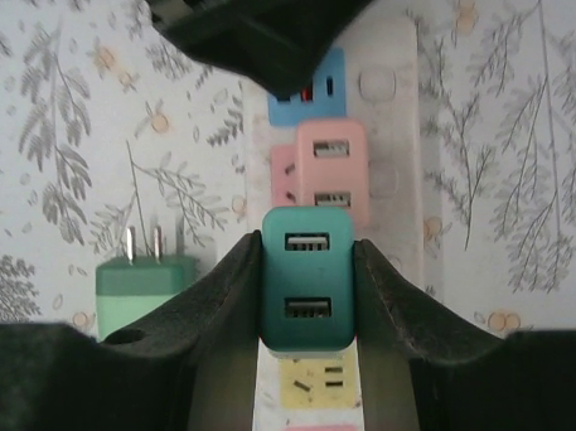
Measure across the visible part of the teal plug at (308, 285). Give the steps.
Physical size ≈ 3.8 cm
Edge pixels: (308, 207), (308, 350)
Size in the image = 350 - 207 = 143 px
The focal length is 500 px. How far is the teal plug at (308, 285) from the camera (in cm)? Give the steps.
Distance = focal length * physical size / size in the image = 500 * 3.8 / 143 = 13.3 cm
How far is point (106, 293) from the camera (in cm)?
22.2
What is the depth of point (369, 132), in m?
0.226
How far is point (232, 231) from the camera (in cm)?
24.8
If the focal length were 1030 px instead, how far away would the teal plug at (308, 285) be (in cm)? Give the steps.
Distance = focal length * physical size / size in the image = 1030 * 3.8 / 143 = 27.4 cm
